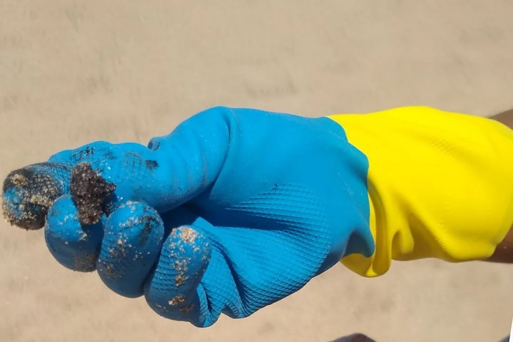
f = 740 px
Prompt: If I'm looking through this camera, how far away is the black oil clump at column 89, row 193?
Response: 36.8 cm

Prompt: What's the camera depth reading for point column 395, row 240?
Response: 49.6 cm

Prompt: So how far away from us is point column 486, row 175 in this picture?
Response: 50.2 cm

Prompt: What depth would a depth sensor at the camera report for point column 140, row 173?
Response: 38.4 cm

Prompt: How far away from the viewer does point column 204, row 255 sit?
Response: 38.7 cm

